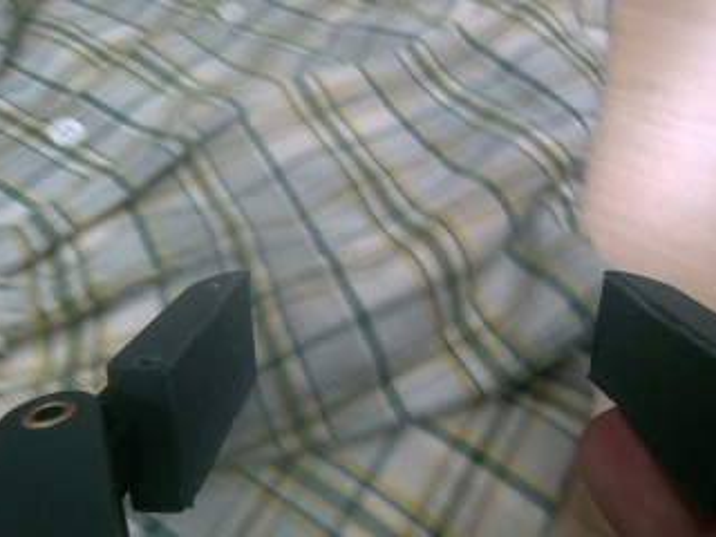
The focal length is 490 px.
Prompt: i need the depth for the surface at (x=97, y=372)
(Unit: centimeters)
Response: 11.4

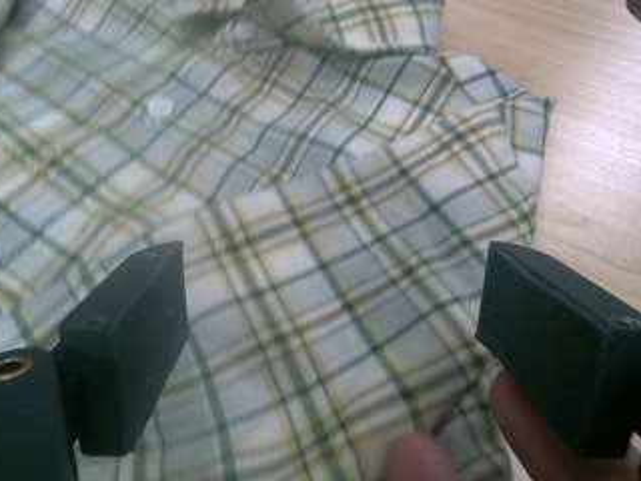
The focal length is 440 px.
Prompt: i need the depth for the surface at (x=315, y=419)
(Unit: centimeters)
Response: 11.0

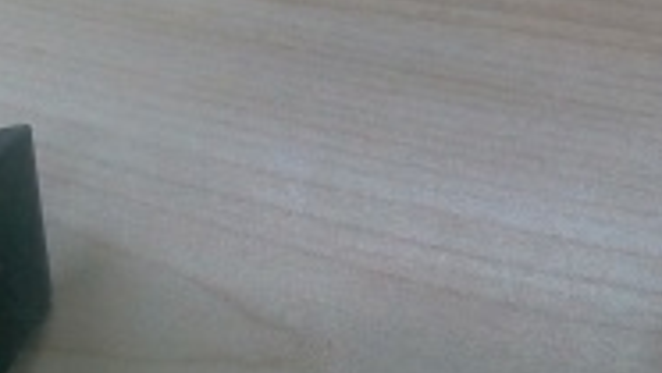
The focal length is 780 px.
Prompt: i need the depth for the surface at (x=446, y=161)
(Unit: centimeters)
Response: 10.6

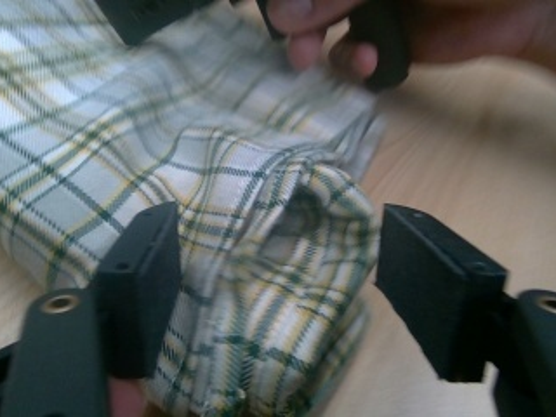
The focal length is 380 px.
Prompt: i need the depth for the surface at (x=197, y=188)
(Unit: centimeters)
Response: 13.6

